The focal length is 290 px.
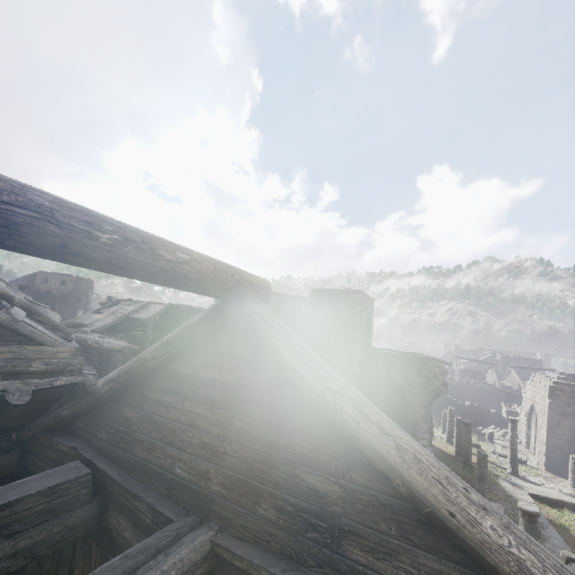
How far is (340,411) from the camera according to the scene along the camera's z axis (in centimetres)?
261

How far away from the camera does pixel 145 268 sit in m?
2.49

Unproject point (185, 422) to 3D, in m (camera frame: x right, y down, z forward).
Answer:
(-1.30, 1.72, 3.66)

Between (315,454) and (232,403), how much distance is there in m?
1.12

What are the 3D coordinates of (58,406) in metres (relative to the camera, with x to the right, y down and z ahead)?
(-3.73, 1.94, 4.69)

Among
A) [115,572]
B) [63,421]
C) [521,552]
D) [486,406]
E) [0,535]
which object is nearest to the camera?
[521,552]

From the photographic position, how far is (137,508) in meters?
3.54

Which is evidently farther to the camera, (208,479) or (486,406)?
(486,406)

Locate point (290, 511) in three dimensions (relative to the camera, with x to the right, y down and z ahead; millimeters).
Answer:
(31, 2185, 2803)

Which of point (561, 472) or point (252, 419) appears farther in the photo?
point (561, 472)

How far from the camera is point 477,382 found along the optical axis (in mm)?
39812

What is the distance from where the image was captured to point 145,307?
91.2ft

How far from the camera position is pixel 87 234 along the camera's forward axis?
2.09 meters

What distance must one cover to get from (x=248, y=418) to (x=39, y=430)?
4.20 m

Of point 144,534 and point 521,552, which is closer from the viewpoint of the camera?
point 521,552

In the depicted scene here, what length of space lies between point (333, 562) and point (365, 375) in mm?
20985

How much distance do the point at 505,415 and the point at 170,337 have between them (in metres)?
39.7

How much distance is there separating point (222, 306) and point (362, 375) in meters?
20.9

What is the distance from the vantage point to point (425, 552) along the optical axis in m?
2.24

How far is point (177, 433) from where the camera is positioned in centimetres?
368

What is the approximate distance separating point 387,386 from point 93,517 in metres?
20.8

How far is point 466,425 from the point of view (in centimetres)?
1927

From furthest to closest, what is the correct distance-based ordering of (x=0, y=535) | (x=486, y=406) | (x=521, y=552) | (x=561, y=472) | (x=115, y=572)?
(x=486, y=406)
(x=561, y=472)
(x=0, y=535)
(x=115, y=572)
(x=521, y=552)
